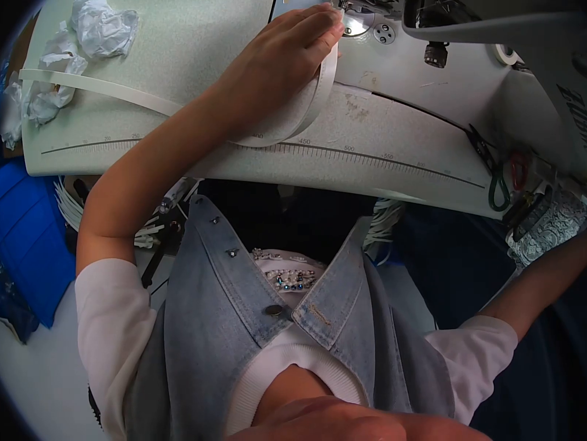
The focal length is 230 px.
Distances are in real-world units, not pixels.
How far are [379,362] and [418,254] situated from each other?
0.833 metres

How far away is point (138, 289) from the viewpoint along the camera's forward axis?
0.176 metres

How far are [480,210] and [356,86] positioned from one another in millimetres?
303

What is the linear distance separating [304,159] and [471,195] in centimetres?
27.4

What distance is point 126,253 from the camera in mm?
221

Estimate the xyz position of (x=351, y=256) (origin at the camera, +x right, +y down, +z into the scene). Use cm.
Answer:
(6.9, 4.3, 26.0)

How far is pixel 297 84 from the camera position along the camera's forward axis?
0.151 meters

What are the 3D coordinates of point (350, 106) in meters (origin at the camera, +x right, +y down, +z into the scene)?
(0.058, -0.118, 0.207)

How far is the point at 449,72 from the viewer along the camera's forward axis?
0.175 metres

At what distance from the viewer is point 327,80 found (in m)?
0.165

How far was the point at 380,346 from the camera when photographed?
18.8cm

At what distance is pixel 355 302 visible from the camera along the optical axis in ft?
0.703

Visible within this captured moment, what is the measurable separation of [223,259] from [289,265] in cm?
8.4

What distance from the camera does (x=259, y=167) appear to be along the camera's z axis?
0.241 meters

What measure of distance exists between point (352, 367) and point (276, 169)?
214 mm

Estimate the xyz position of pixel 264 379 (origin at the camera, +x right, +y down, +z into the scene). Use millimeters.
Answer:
(-29, 142, 164)

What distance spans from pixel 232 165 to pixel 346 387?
0.253 m

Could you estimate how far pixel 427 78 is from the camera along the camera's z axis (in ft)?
0.598
